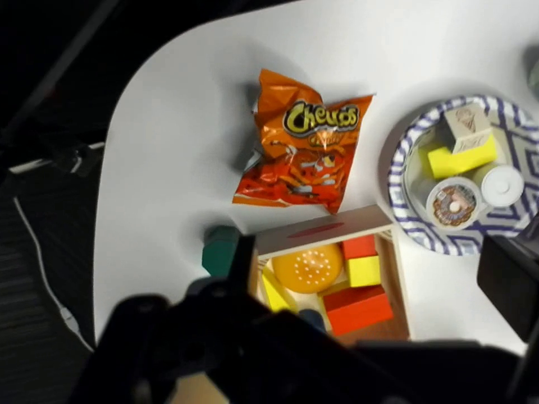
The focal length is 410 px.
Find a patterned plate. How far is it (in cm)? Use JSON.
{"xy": [530, 174], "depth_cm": 40.1}
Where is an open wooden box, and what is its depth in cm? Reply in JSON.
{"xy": [320, 229], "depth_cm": 38.7}
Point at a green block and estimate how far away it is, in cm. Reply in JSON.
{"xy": [219, 249], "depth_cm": 38.3}
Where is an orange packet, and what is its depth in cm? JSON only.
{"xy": [309, 146], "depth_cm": 35.7}
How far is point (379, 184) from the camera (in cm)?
41.3
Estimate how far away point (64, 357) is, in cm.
116.1
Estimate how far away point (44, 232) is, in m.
1.056
